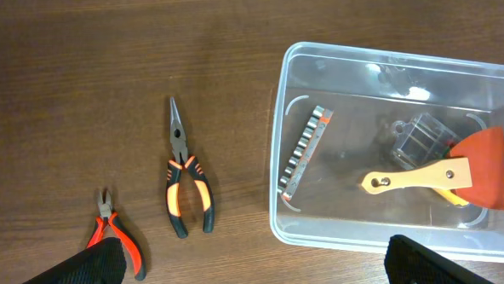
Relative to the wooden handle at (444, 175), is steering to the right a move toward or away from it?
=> Toward
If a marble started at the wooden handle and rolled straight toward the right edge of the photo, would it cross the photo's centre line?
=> No
